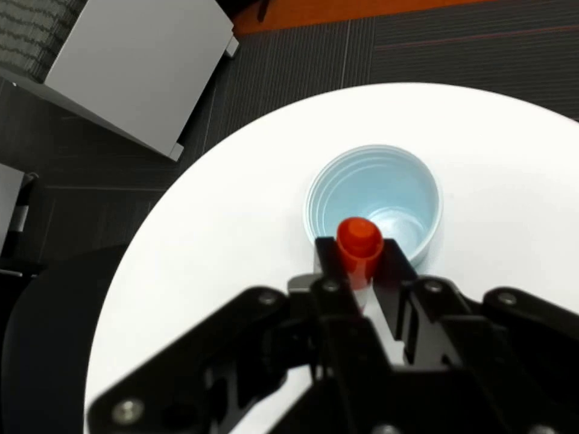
1. Work out how far the point at column 515, row 304 is from the camera's viewpoint. (Unit: cm)
11.8 centimetres.
2. Please tell me the depth of the point at column 108, row 222 as seen from the camera. (Unit: cm)
145.1 centimetres.
3. What's the distance to the point at column 499, row 55 from the camera position? (Unit: cm)
115.5 centimetres.
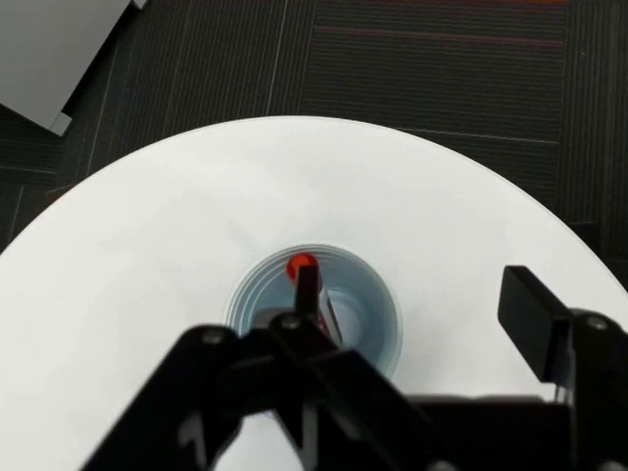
4. Work out how far the point at column 25, row 185 is from the camera's viewpoint. (Unit: cm)
122.1 centimetres.
5. Please tell me the depth of the point at column 381, row 114 as seen from the camera. (Unit: cm)
114.1 centimetres.
6. What's the distance to the point at column 305, row 159 from the camera position? (Unit: cm)
38.9 centimetres.
